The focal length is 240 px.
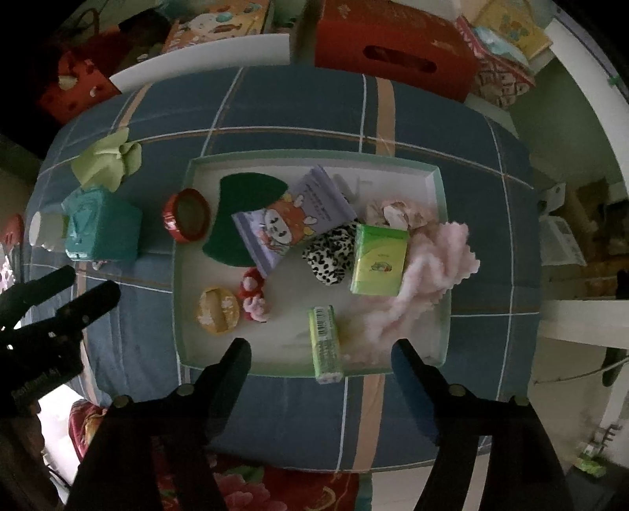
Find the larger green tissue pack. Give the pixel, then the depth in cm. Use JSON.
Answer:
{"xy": [379, 260], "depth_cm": 21.3}

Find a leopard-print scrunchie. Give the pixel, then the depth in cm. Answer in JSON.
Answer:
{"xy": [330, 258], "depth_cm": 21.6}

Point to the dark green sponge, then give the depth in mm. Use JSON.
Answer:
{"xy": [234, 195], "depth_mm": 228}

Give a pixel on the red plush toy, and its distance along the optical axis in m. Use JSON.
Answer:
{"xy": [254, 293], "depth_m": 0.225}

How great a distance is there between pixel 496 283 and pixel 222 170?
38.3 cm

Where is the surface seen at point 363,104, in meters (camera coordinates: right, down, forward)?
(0.065, -0.247, 0.276)

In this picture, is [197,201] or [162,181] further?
[162,181]

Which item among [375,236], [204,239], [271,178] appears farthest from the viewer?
[204,239]

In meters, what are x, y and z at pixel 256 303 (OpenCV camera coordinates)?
(-0.058, 0.025, 0.221)

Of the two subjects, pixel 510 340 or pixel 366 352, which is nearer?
pixel 366 352

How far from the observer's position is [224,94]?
10.50 inches

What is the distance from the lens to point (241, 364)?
101mm

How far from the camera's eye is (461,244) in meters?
0.218

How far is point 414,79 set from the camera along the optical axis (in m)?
0.337

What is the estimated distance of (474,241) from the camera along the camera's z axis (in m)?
0.267

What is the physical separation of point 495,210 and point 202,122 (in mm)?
437

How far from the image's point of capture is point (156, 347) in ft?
0.803

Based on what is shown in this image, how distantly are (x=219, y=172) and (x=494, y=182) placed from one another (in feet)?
1.275

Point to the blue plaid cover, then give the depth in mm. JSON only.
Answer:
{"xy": [295, 118], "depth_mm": 269}

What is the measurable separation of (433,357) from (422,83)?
19.97 inches

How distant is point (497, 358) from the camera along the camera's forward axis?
26.0cm

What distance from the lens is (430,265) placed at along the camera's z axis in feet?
0.698

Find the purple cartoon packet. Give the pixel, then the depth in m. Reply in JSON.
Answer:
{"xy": [291, 220], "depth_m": 0.204}
